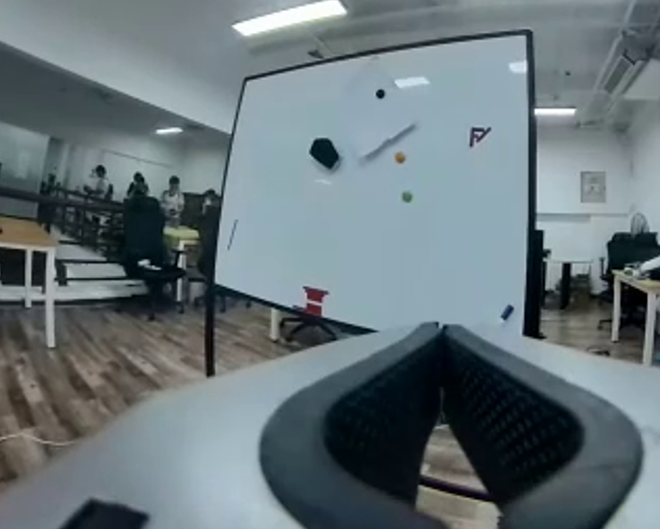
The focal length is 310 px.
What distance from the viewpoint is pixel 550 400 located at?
0.194ft

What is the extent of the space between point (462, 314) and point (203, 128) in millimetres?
4469

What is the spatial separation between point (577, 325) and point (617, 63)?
3187 mm

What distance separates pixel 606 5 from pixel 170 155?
615.3 cm

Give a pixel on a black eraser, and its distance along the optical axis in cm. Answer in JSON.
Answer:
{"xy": [322, 153], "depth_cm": 100.7}

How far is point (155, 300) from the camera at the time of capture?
3.833m

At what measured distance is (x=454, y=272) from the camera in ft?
2.640

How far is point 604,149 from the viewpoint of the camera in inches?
144.63

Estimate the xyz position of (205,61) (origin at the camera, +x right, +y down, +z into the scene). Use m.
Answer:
(-1.792, -2.462, 3.663)

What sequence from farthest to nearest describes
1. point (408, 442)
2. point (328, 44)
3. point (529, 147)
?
point (328, 44), point (529, 147), point (408, 442)

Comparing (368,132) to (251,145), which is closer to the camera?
(368,132)

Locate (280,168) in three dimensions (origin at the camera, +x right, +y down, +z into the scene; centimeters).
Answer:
(-19.4, -34.8, 118.1)

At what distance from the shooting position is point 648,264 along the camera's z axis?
6.225 ft

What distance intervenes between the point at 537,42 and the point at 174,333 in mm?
5086

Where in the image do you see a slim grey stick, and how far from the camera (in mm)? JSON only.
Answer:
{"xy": [389, 145], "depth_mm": 895}

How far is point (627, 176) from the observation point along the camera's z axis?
3499 mm

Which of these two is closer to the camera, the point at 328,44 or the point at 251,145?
the point at 251,145

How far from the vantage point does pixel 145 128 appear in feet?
14.249

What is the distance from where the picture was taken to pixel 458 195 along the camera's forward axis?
0.777m
